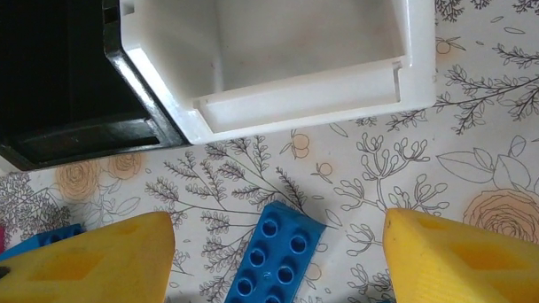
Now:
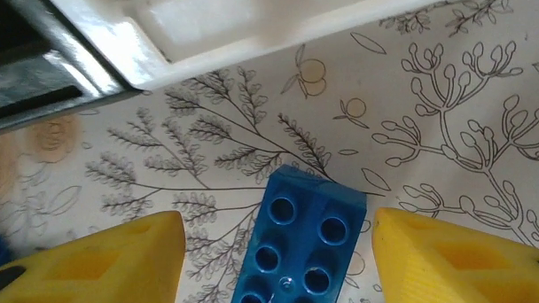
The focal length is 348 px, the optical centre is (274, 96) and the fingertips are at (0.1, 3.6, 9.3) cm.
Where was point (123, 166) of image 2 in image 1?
[171, 188]
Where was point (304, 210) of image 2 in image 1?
[283, 230]
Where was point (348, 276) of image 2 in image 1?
[309, 280]
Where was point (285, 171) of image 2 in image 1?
[275, 204]
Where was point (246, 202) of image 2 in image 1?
[249, 222]
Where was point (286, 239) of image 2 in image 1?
[270, 247]
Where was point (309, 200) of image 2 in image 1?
[287, 224]
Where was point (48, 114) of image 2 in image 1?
[133, 151]
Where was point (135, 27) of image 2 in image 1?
[197, 113]
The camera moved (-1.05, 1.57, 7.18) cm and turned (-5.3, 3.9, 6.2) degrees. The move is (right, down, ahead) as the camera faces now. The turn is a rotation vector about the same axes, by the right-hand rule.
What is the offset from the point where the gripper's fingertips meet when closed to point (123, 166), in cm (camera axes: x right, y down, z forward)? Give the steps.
Match in image 1: (171, 188)
Lens distortion: small
With the camera's turn undone = (171, 188) rotated by (5.3, -3.9, -6.2) degrees = (156, 168)
Shift in x = 156 - 123 = 33 px
Pixels from centre = 156 - 274 = -118 px
Depth = (focal length * move right - pixels from centre * move ahead) / shift = (348 * (-1.05) - (-118) * 7.18) / 33 = (-365.4 - (-847.24)) / 33 = 481.84 / 33 = 14.6 cm
Right of the camera = (x - centre x) * depth / focal length = (123 - 274) * 14.6 / 348 = -6.3 cm
Down from the camera = (y - centre y) * depth / focal length = (166 - 96) * 14.6 / 348 = 2.9 cm
From the fingertips = (right, down, depth) - fingertips = (-6.3, 2.9, 14.6) - (0.1, 3.6, 9.3) = (-6.4, -0.7, 5.3) cm
Between the fingers? no
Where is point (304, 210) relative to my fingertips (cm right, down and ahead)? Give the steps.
Match in image 1: (283, 230)
Lens distortion: small
With the camera's turn undone = (283, 230) rotated by (5.3, -3.9, -6.2) degrees = (272, 194)
Shift in x = 272 - 304 = -32 px
Pixels from centre = 272 - 274 = -2 px
Depth = (focal length * move right - pixels from centre * move ahead) / shift = (348 * (-1.05) - (-2) * 7.18) / (-32) = (-365.4 - (-14.36)) / (-32) = -351.04 / (-32) = 11.0 cm
Right of the camera = (x - centre x) * depth / focal length = (304 - 274) * 11.0 / 348 = 0.9 cm
Down from the camera = (y - centre y) * depth / focal length = (210 - 96) * 11.0 / 348 = 3.6 cm
From the fingertips = (right, down, depth) - fingertips = (0.9, 3.6, 11.0) - (0.1, 3.6, 9.3) = (0.8, 0.0, 1.7) cm
Between the fingers? maybe
